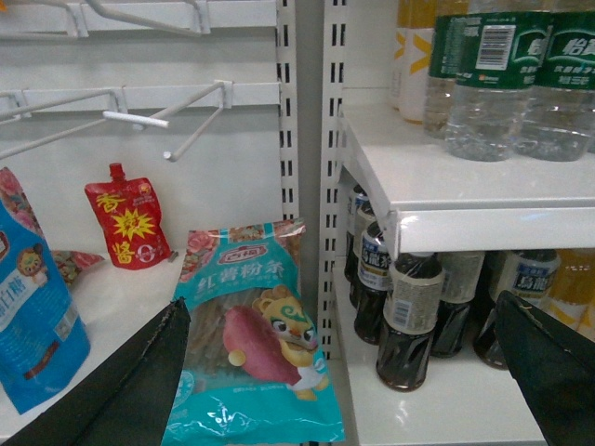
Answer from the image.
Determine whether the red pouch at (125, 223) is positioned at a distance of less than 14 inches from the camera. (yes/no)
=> no
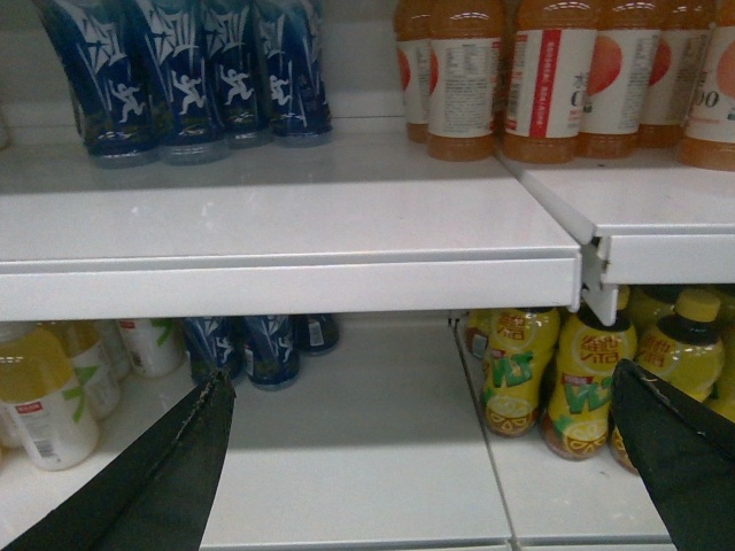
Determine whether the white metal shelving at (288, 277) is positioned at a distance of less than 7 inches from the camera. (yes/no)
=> no
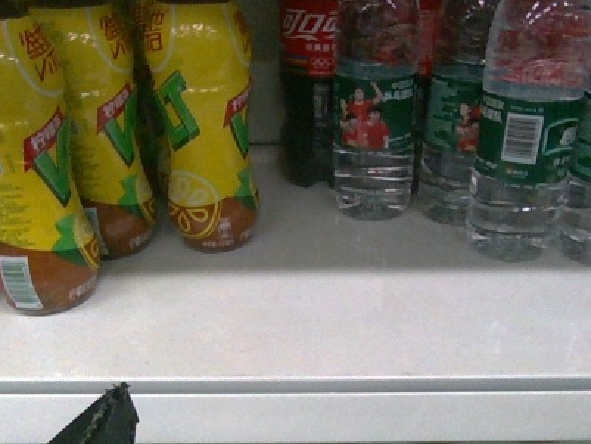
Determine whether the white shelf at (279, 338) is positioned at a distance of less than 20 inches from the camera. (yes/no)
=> yes
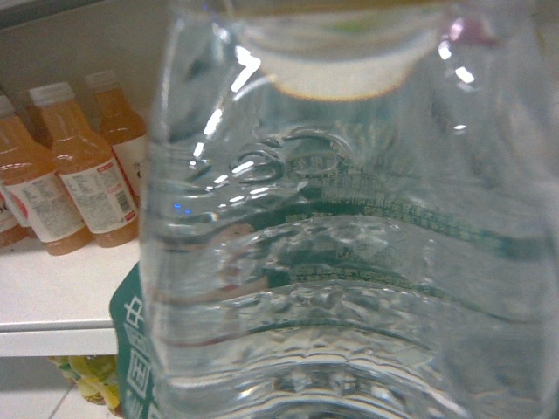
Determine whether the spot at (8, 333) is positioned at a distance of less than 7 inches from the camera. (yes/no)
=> no
